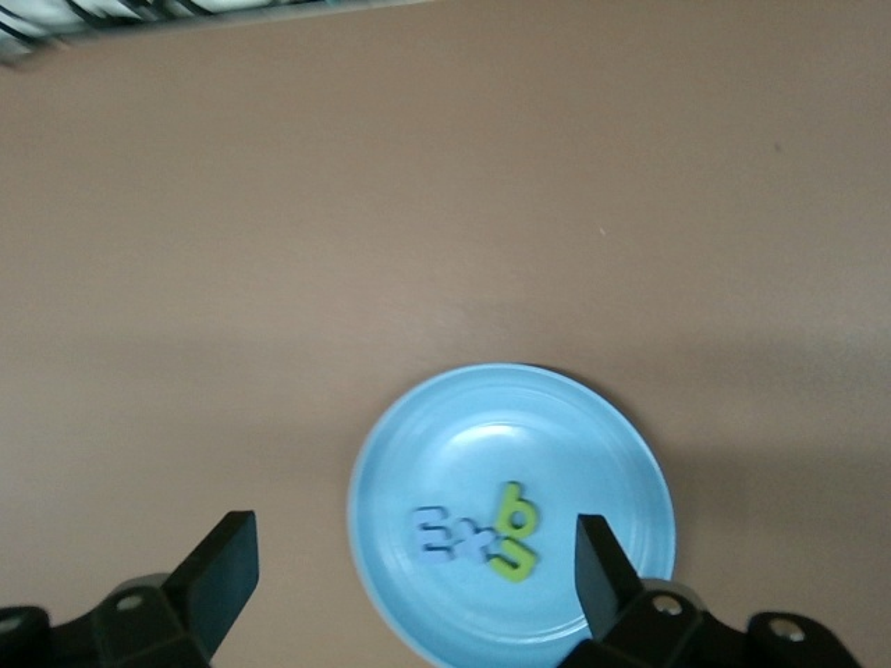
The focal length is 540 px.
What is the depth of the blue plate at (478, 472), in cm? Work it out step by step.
Real span ≈ 19.7 cm
Opposite edges: (378, 608), (623, 419)
Span in pixels = √((623 - 378)² + (608 - 419)²) = 309 px
Depth = focal length × real span / span in pixels = 540 × 19.7 / 309 = 34.4 cm
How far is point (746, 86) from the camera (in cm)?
32.0
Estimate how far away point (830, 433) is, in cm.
30.6
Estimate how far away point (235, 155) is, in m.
0.408
